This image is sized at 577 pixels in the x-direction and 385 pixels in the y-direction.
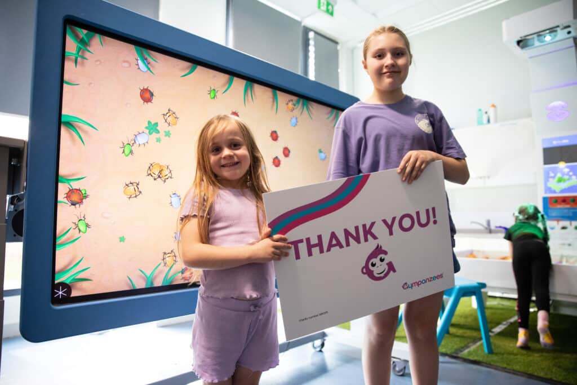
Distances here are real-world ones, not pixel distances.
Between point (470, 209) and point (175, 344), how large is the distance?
3556mm

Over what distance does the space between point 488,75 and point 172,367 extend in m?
4.44

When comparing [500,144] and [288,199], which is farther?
[500,144]

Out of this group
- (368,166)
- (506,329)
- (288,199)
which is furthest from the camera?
(506,329)

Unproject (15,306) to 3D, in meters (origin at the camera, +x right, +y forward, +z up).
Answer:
(-1.88, 2.46, -0.78)

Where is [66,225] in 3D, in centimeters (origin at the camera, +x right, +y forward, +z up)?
(-57, 92, -8)

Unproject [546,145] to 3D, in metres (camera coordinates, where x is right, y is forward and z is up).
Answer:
(1.91, 2.64, 0.35)

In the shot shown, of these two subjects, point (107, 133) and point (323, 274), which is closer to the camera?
point (323, 274)

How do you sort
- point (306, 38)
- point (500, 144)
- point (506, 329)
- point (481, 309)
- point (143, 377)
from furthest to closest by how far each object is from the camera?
point (306, 38), point (500, 144), point (506, 329), point (481, 309), point (143, 377)

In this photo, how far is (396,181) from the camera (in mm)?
873

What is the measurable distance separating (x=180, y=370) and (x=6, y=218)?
77 cm

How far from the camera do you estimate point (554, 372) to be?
1.72m

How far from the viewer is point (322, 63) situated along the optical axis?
327cm

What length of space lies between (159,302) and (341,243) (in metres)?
0.59

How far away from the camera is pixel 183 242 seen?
2.57 ft

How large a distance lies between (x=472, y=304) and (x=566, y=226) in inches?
42.2

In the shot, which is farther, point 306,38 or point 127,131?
point 306,38

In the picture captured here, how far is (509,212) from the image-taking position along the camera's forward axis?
3.93 metres

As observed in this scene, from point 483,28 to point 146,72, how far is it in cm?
448

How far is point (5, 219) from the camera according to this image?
0.91 m

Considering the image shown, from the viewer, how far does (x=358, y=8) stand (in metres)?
4.28

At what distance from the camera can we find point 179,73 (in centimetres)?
115

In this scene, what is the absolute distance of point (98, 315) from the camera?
945 millimetres
